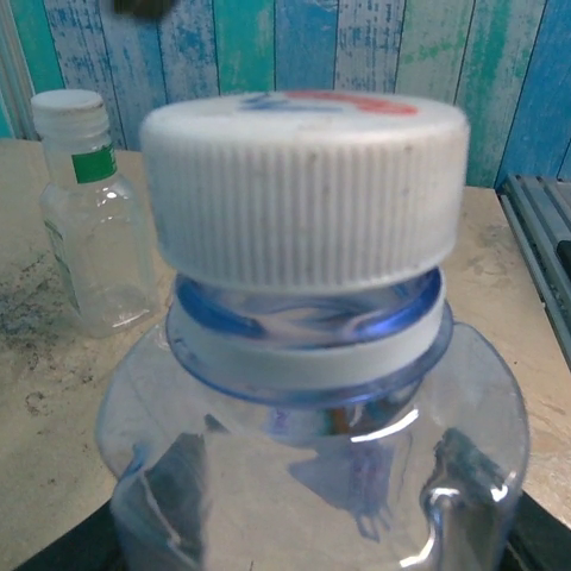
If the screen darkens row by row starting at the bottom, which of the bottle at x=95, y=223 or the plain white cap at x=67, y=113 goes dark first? the bottle
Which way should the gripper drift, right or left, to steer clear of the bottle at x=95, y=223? right
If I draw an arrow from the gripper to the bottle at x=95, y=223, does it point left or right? left
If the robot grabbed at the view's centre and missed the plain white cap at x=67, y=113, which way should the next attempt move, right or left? left
